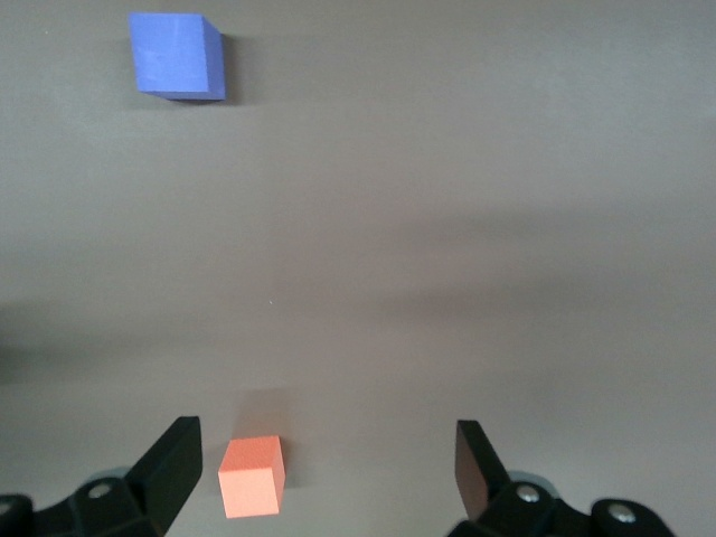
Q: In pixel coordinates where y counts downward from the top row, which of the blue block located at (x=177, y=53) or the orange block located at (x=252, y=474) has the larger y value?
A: the orange block
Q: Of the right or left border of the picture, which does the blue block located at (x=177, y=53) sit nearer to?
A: left
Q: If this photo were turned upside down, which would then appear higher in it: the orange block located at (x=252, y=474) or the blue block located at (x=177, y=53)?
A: the orange block
